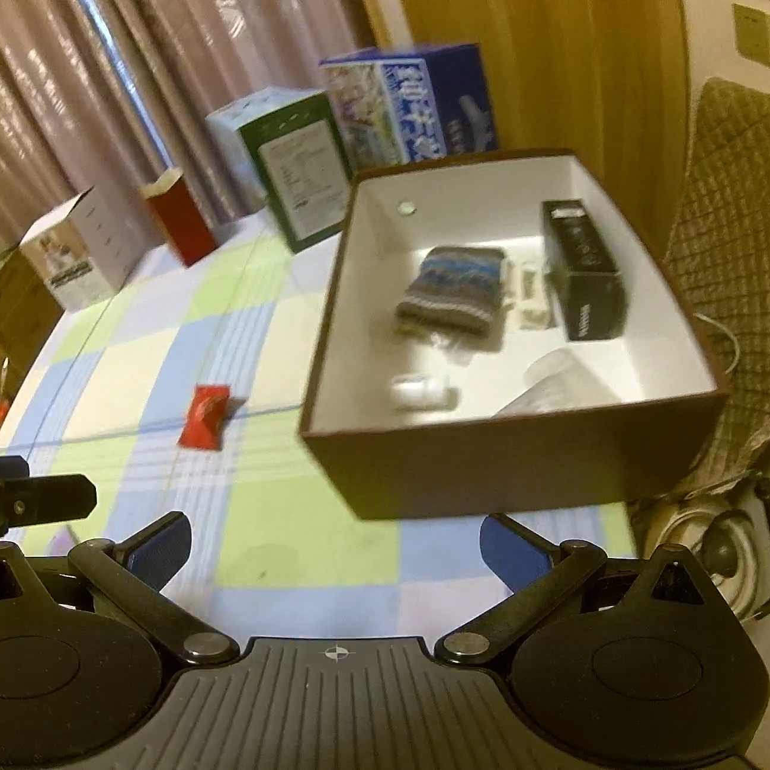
With the brown cardboard box @ (463, 461) in the right hand and the red snack packet @ (210, 399) in the left, each pinched across its width, which hand has the smaller gap between its fingers, left arm or right arm? -> Left arm
After a top-bottom mirror of this image, would the red snack packet @ (210, 399) sit in the right or left half? -> Left
If the camera turned toward the red snack packet @ (210, 399) and badly overshot, from which edge of the view would the red snack packet @ (210, 399) leave, left or right? -> Right
